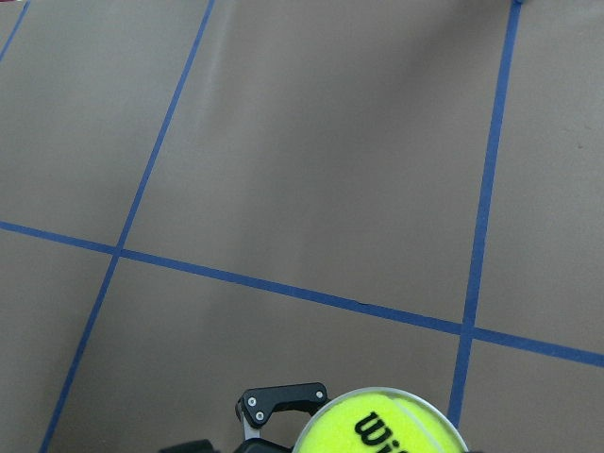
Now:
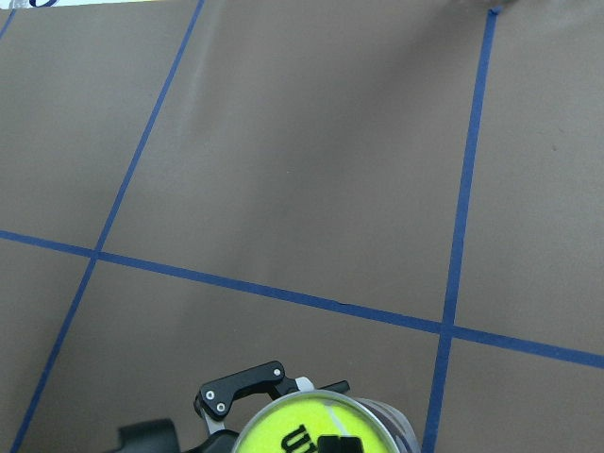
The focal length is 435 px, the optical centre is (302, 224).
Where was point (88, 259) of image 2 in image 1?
[110, 256]
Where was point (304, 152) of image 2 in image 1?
[322, 149]
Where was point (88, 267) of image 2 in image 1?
[110, 264]
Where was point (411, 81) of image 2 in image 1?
[432, 75]
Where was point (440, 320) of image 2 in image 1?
[460, 321]
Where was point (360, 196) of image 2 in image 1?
[380, 195]
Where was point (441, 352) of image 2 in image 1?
[461, 353]
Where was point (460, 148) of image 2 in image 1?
[481, 146]
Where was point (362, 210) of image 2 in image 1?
[382, 210]
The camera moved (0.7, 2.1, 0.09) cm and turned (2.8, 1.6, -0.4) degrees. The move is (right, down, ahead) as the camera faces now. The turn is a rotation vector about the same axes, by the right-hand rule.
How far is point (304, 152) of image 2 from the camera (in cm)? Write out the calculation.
Match in image 1: (322, 149)
Lens distortion: small
With the camera's turn undone = (322, 149) rotated by (-2.8, -1.6, 0.4) degrees = (310, 171)
Parallax in y = 171 - 152 = 19 px
Pixels from centre = 171 - 224 = -53 px
Depth = (focal length × move down - pixels from centre × move ahead) / parallax = (435 × 2.1 - (-53) × 0.09) / 19 = (913.5 - (-4.77)) / 19 = 918.27 / 19 = 48.3 cm
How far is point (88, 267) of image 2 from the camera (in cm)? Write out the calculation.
Match in image 1: (110, 264)
Lens distortion: small
With the camera's turn undone = (110, 264) rotated by (-2.8, -1.6, 0.4) degrees = (94, 285)
Parallax in y = 285 - 267 = 18 px
Pixels from centre = 285 - 224 = 61 px
Depth = (focal length × move down - pixels from centre × move ahead) / parallax = (435 × 2.1 - 61 × 0.09) / 18 = (913.5 - 5.49) / 18 = 908.01 / 18 = 50.4 cm
